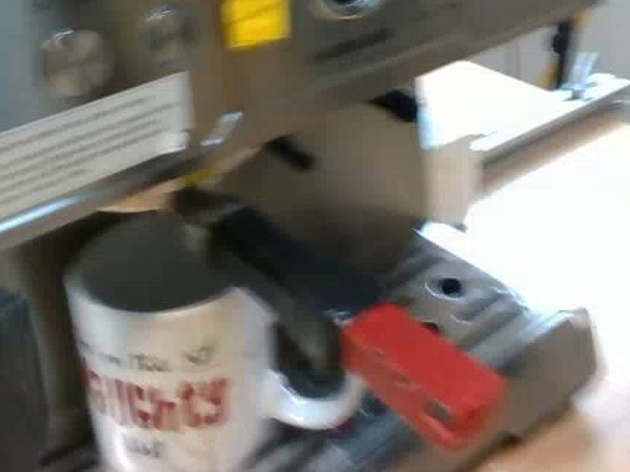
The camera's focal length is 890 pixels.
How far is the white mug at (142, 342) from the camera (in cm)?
40.0
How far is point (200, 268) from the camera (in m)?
0.372
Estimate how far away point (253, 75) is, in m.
0.292
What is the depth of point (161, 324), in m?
0.348
